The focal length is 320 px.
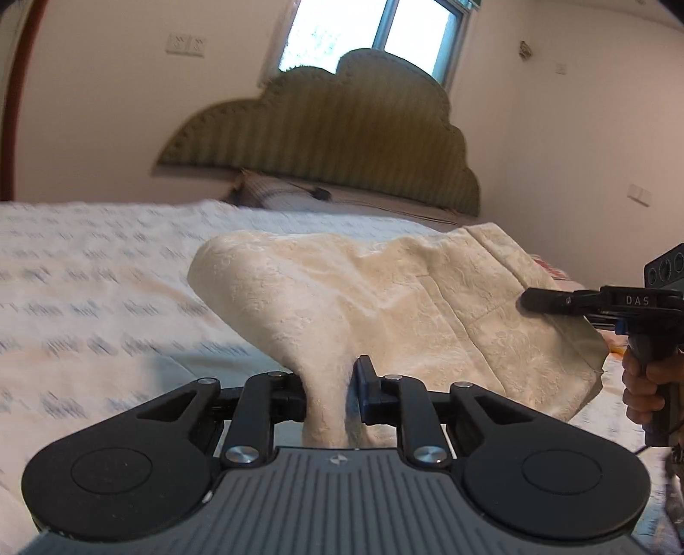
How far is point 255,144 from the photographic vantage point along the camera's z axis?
1292 mm

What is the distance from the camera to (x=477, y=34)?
1545 mm

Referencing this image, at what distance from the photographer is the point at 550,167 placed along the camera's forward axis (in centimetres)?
176.7

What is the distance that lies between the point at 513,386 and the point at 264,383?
0.587ft

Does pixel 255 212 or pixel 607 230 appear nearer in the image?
pixel 255 212

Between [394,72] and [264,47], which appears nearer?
[264,47]

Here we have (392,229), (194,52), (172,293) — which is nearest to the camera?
(172,293)

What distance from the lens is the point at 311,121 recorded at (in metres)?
1.361

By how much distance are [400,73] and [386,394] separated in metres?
1.778

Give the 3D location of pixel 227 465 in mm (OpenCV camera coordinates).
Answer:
(-24, 39, 55)

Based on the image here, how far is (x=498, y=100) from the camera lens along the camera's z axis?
73.43 inches

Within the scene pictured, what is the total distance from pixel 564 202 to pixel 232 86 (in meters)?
2.054

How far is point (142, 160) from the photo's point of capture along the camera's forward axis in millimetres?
1096

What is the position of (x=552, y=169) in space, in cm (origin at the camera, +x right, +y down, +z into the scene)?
(144.4, -75.5, 175.7)

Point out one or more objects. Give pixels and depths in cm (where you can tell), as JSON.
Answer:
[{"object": "pillow", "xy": [277, 192], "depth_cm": 112.3}, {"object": "cream patterned pants", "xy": [384, 299]}, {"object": "green padded headboard", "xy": [342, 140], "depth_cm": 148.2}]

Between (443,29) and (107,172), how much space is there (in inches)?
80.31

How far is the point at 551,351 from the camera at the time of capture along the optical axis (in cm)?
21.6

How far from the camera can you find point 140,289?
306 mm
